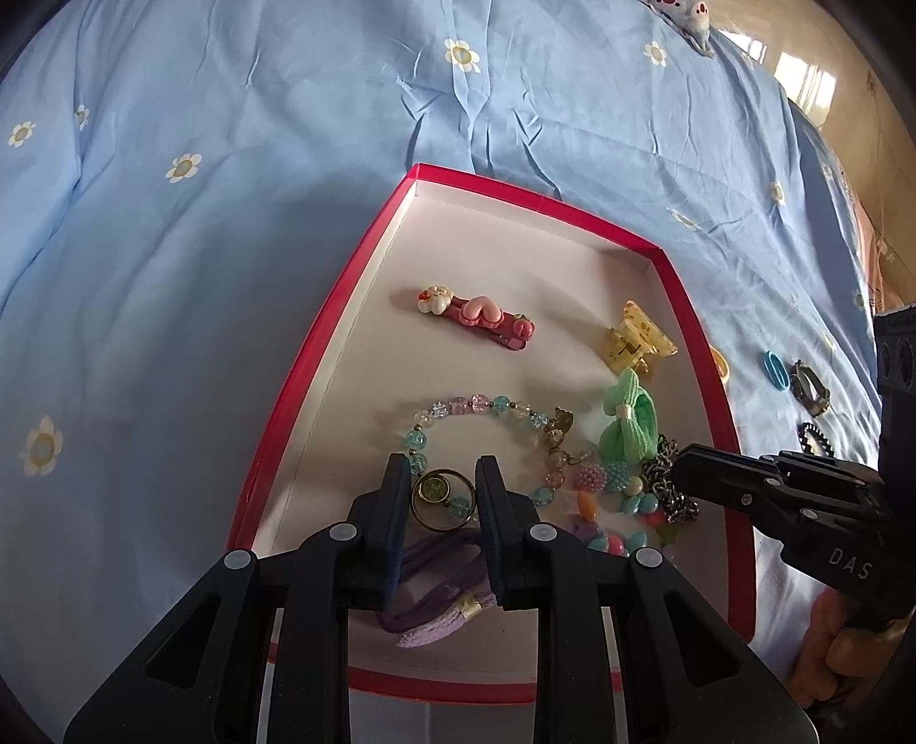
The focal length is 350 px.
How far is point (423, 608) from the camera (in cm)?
9.4
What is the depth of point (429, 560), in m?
0.109
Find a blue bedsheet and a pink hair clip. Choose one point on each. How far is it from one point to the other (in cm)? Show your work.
Blue bedsheet: pixel (179, 225), depth ≈ 21.6 cm
Pink hair clip: pixel (513, 332), depth ≈ 17.0 cm
Gap across the image ≈ 27.7 cm
Depth gap = 21.6 − 17.0 = 4.6 cm
Distance = √(gap across the image² + depth gap²) = √(27.7² + 4.6²) = 28.1 cm
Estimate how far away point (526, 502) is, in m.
0.094
